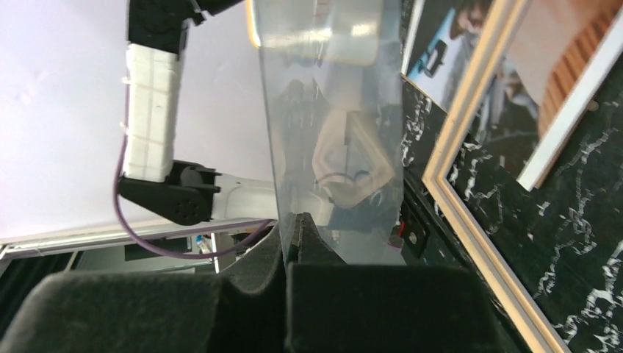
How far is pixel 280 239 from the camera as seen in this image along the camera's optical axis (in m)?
0.104

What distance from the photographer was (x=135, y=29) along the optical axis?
0.345 metres

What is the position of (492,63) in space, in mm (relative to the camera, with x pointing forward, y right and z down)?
(335, 192, -123)

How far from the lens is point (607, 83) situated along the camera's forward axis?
0.235m

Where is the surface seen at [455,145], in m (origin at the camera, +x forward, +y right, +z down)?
(0.406, 0.184, -0.043)

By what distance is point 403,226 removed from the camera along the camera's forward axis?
594 mm

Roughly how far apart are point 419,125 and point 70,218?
0.893m

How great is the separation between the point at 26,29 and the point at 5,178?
0.365 metres

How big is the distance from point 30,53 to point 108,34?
0.156 m

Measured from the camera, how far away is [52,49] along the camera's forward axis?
0.621m

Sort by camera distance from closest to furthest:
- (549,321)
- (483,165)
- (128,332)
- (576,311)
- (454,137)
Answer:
(128,332) < (576,311) < (549,321) < (483,165) < (454,137)

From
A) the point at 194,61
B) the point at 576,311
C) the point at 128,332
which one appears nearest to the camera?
the point at 128,332

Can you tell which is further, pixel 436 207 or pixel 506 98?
pixel 436 207

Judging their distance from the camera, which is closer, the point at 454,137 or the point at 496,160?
the point at 496,160

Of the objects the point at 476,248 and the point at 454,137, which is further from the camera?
the point at 454,137

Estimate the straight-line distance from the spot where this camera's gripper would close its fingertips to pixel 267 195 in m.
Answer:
0.365

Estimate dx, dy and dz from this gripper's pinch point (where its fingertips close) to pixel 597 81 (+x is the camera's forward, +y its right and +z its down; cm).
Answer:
(8.6, 22.2, -9.1)

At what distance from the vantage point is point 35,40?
609 mm

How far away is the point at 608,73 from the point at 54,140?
3.071 ft

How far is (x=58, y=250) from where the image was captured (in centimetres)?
84.1

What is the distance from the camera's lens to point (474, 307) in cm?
3.1

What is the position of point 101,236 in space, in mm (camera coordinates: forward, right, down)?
(854, -569, 153)

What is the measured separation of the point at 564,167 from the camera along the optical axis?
27.3 cm

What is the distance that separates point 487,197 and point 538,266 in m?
0.090

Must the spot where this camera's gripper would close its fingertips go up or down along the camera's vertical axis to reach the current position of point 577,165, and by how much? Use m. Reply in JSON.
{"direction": "up", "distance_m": 0.030}

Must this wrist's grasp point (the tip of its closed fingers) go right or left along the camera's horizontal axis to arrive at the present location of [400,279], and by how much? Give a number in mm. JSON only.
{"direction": "right", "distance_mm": 17}

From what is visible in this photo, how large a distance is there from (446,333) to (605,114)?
30.3 cm
